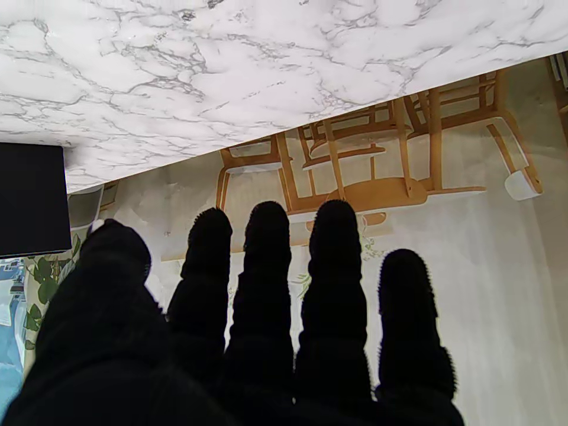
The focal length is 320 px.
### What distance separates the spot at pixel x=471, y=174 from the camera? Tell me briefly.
Depth: 60.2 cm.

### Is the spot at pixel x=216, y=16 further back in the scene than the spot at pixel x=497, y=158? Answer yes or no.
no

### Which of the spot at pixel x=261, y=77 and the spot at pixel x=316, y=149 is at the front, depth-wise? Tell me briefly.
The nearer one is the spot at pixel x=261, y=77.

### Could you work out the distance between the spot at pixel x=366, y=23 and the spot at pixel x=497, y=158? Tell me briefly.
Straight line: 44.5 cm.

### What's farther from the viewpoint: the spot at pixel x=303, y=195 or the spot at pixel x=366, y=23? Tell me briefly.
That's the spot at pixel x=303, y=195.

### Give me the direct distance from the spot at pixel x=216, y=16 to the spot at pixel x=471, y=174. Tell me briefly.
I get 53.0 cm.

